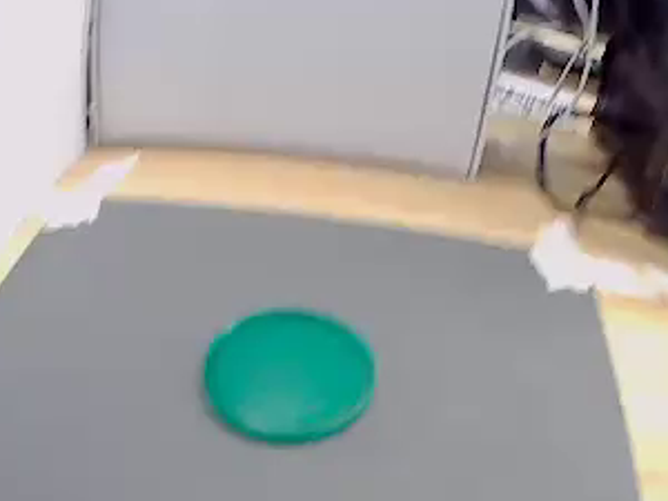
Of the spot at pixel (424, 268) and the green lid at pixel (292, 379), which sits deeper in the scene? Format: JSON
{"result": "spot at pixel (424, 268)"}
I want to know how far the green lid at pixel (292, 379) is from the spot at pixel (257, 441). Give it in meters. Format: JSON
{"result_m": 0.039}
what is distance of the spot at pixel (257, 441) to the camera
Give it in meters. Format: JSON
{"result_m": 0.281}
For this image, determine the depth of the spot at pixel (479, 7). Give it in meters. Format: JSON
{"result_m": 0.415}
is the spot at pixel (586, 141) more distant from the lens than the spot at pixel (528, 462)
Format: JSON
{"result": true}
